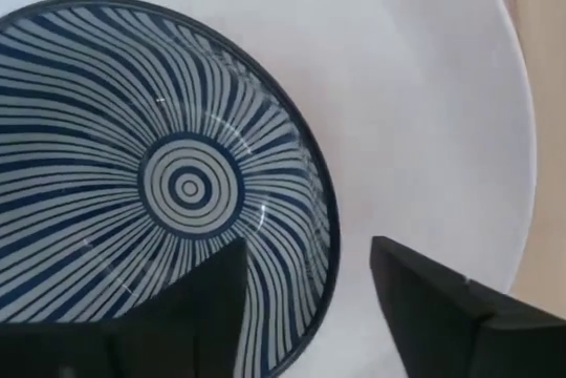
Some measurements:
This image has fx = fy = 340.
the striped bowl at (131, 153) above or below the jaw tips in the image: above
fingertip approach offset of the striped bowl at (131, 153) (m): 0.035
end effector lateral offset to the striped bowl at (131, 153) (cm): 6.8 left
